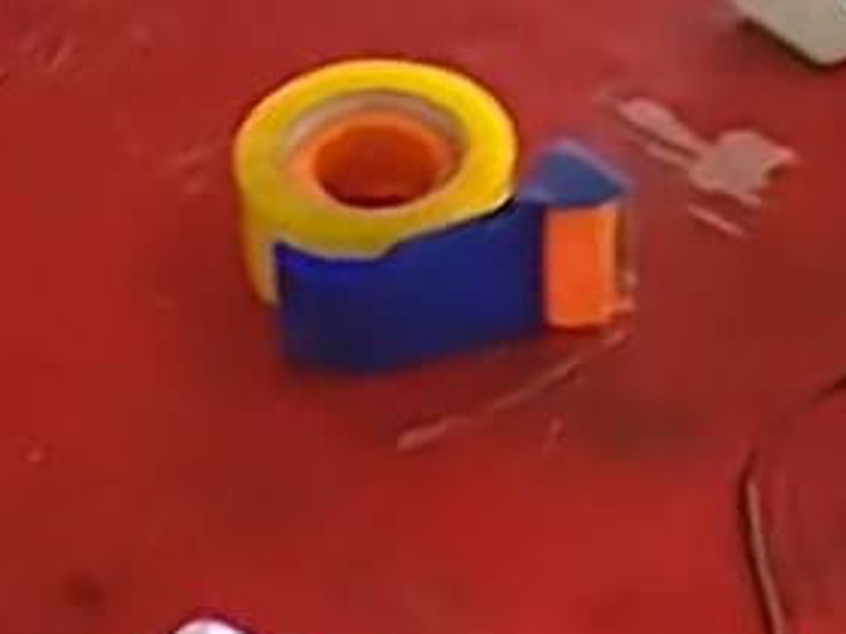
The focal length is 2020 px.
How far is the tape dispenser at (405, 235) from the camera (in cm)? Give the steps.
Opposite edges: (235, 198), (627, 198)
Real span ~ 16.7 cm
Span in the image = 627 - 235 = 392 px
Distance = focal length * real span / span in the image = 2020 * 16.7 / 392 = 86.1 cm
